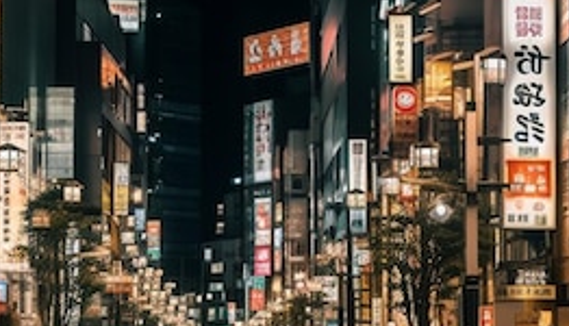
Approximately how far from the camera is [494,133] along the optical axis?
172 ft

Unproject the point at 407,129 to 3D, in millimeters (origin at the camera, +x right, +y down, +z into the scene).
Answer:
(5125, -1407, 74858)

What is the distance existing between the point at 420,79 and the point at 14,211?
707 inches

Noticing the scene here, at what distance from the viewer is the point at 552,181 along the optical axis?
142ft

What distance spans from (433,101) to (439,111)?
641 millimetres

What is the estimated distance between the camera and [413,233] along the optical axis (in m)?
57.2

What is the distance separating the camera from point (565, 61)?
4443 centimetres

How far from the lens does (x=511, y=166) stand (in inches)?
1702

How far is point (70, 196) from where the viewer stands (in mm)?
75715

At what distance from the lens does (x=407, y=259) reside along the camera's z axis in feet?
187

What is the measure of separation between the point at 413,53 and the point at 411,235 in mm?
21641

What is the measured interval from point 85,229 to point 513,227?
32.4 m

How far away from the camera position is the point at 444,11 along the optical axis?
68.5 meters

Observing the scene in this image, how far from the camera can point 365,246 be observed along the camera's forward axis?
64924 mm

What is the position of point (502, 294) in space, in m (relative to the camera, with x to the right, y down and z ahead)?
(5.45, 3.28, 44.83)

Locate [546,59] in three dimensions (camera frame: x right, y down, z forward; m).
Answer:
(6.43, -2.54, 44.13)
